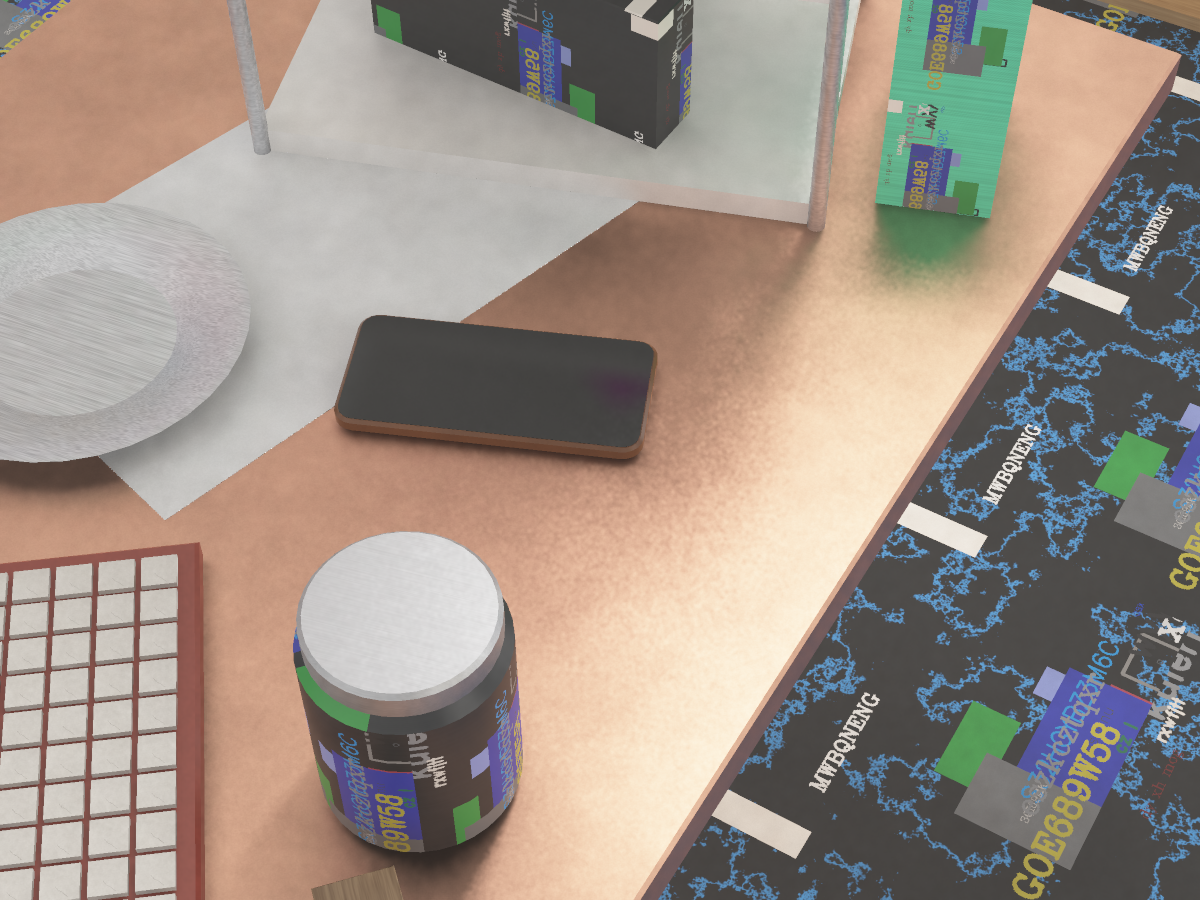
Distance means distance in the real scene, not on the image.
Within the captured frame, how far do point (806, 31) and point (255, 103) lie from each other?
1.041 feet

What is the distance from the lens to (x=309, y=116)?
3.616 feet

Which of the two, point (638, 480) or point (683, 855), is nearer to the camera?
point (683, 855)

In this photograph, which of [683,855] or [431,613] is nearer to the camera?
[431,613]

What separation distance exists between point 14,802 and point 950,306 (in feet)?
1.697

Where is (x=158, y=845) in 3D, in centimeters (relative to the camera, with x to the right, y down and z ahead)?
(-17.9, 16.1, 81.1)

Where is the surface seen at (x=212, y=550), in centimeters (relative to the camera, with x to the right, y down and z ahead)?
(-18.0, 4.7, 92.9)

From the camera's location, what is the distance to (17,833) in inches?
32.08

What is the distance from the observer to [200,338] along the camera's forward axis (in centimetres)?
100.1

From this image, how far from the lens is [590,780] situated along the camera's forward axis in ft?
2.784

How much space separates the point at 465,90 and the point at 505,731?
1.478ft

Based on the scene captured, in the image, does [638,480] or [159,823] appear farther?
[638,480]

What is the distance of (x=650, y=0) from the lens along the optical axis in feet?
3.373

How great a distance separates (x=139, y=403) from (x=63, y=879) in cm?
26.1

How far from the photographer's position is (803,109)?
1.103 metres

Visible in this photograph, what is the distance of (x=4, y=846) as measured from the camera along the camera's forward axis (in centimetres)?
81.1

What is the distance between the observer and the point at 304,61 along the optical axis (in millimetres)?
1133
